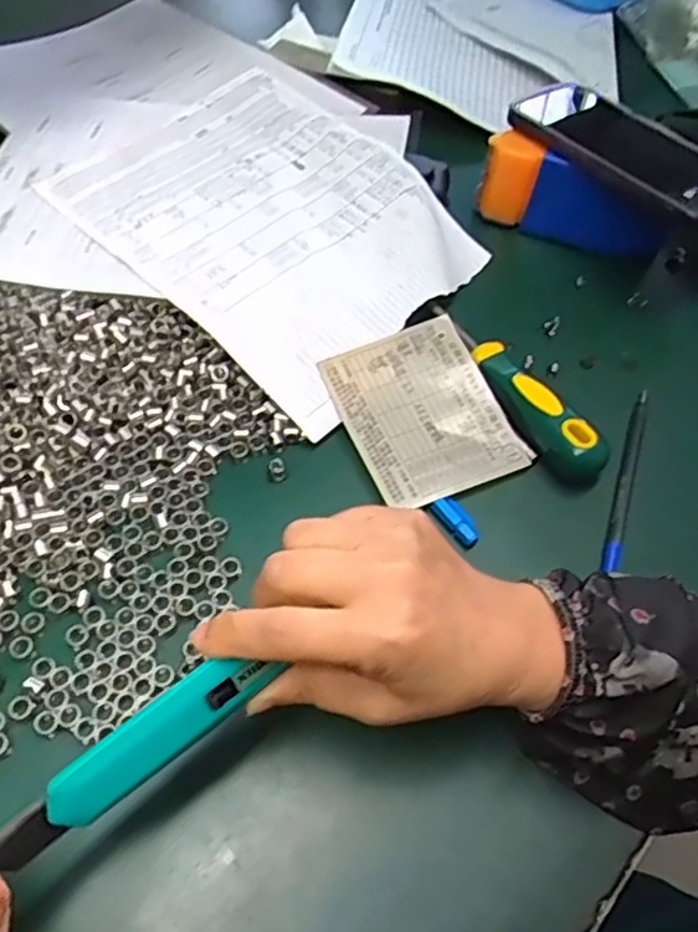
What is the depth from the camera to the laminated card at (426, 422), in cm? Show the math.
Edges: (388, 336), (470, 489)
Physical size across the view ≈ 10.1 cm
Size in the image = √((470 - 388)² + (489 - 336)²) = 174 px
Focal length ≈ 730 px
Depth = focal length · physical size / size in the image = 730 · 10.1 / 174 = 42.4 cm
